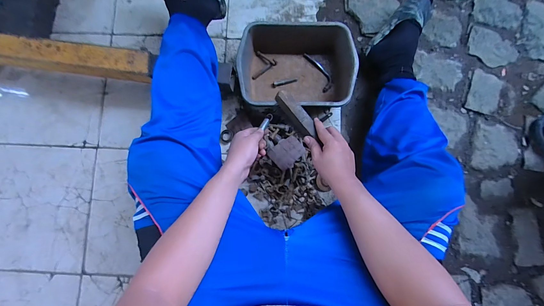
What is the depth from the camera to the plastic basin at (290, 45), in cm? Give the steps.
Opposite edges: (235, 65), (358, 65)
True size across the line of sight ≈ 38.2 cm
Size in pixels = 358 − 235 = 123 px
Focal length ≈ 250 px
Distance from the camera = focal length × true size ÷ size in pixels = 250 × 38.2 ÷ 123 = 77.6 cm
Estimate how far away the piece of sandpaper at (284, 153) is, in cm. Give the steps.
Opposite edges: (274, 163), (298, 140)
True size across the line of sight ≈ 10.1 cm
Size in pixels = √((298 − 274)² + (163 − 140)²) = 33 px
Distance from the camera = focal length × true size ÷ size in pixels = 250 × 10.1 ÷ 33 = 76.5 cm
